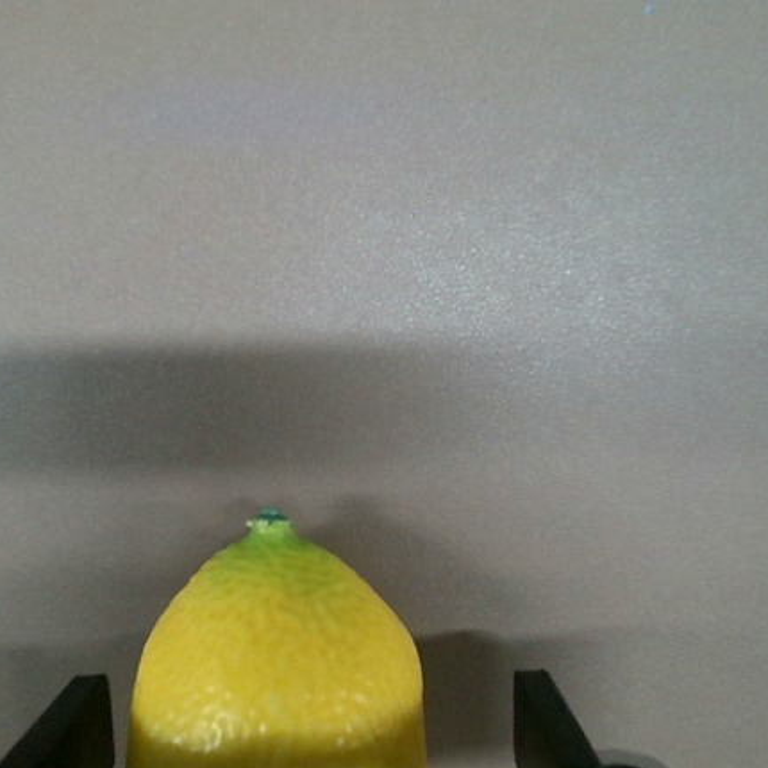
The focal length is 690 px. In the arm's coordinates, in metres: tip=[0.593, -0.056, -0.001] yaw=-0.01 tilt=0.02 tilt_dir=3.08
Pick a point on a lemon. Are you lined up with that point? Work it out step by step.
Lemon: at (277, 745)
Going straight down, the gripper lands at: (314, 683)
Gap right in the image ~ -0.002 m
Gap up in the image ~ 0.014 m, ignoring height (the point only appears below the landing spot because of the viewpoint)
Image right, in the arm's axes = (cos(yaw), sin(yaw)) = (cos(-0.01), sin(-0.01)) = (1.000, -0.010)
Image up, in the arm's axes = (-sin(yaw), cos(yaw)) = (0.010, 1.000)
Move = gap right * image right + gap up * image up = -0.002 * (1.000, -0.010) + 0.014 * (0.010, 1.000) = (-0.002, 0.014) m
New position = tip + move = (0.593, -0.056) + (-0.002, 0.014) = (0.591, -0.042) m
Length of the move = sqrt((-0.002)**2 + 0.014**2) = 0.014 m
Lined up (within 0.02 m)? 0.014 < 0.02, so yes
